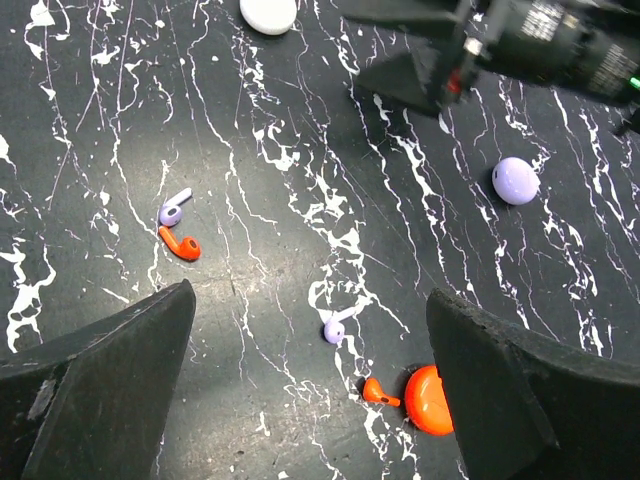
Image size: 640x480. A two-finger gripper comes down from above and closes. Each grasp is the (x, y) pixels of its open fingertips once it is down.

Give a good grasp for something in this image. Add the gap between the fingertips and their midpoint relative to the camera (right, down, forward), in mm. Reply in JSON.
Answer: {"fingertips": [[492, 154], [524, 214]], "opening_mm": 70, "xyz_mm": [200, -60, 399]}

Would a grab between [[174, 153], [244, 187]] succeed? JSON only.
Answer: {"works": false, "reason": "misses"}

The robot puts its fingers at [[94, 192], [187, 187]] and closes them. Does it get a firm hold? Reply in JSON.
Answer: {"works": false, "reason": "slips"}

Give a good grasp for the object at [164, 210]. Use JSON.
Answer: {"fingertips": [[138, 232], [216, 236]]}

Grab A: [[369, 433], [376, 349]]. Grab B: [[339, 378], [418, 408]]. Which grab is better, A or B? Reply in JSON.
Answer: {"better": "A", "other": "blocked"}

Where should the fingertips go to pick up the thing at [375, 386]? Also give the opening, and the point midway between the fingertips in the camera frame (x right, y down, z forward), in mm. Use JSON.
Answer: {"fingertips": [[365, 428], [389, 362]], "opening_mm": 51, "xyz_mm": [48, 113, 290]}

